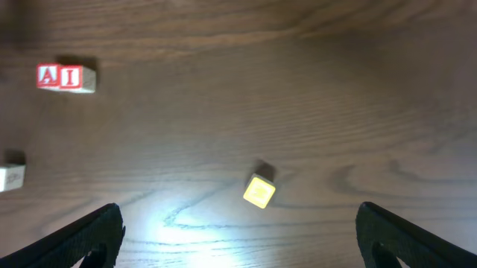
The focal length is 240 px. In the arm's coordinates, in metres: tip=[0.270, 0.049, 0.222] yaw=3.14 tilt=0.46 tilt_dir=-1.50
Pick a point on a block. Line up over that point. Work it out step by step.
Block: at (261, 188)
Where the gripper would land: (243, 164)
Error right in the image ≈ 0.022 m
Error up in the image ≈ -0.027 m
Image right, in the arm's axes = (cos(yaw), sin(yaw)) = (cos(3.14), sin(3.14)) = (-1.000, 0.002)
Image up, in the arm's axes = (-sin(yaw), cos(yaw)) = (-0.002, -1.000)
Move = error right * image right + error up * image up = 0.022 * (-1.000, 0.002) + (-0.027) * (-0.002, -1.000) = (-0.022, 0.027) m
Target = tip + move = (0.270, 0.049) + (-0.022, 0.027) = (0.248, 0.076) m
Length of the move = sqrt((-0.022)^2 + 0.027^2) = 0.035 m
Lined up already (within 0.02 m)? 0.035 >= 0.02, so no
